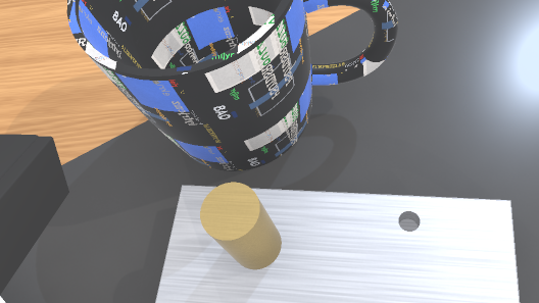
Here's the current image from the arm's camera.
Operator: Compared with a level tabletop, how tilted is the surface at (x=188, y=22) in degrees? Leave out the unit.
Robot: 85
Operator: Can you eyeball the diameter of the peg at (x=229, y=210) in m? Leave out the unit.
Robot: 0.020
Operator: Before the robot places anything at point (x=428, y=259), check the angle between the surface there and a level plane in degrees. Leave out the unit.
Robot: 0
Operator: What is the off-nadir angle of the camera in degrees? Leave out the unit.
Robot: 29
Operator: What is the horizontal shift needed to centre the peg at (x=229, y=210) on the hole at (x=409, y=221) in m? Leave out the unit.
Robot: 0.061
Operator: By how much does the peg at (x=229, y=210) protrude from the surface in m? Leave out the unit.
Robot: 0.041
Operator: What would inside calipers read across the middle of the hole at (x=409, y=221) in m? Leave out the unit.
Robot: 0.008
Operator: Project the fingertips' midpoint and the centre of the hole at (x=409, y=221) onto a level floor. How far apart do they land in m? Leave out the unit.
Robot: 0.031
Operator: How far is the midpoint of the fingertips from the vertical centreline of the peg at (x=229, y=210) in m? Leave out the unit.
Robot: 0.049
